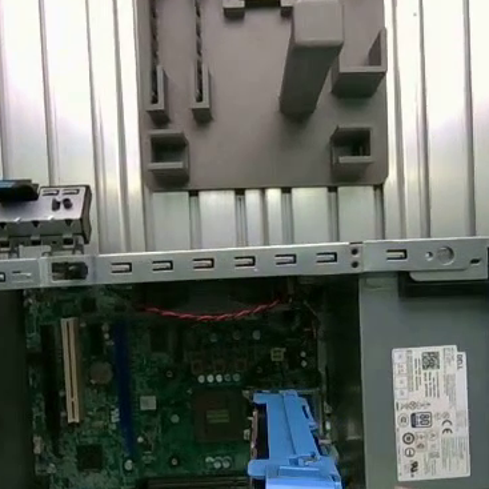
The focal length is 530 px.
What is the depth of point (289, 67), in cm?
34.8
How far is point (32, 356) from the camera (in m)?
0.436
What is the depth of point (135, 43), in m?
0.446
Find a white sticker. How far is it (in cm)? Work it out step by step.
Pixel: (429, 375)
Edges: (428, 346), (434, 478)
Size in pixels = sqrt((434 - 428)**2 + (478 - 346)**2) = 132 px
True size ~ 7.7 cm
Depth = focal length * true size / size in pixels = 530 * 7.7 / 132 = 30.9 cm
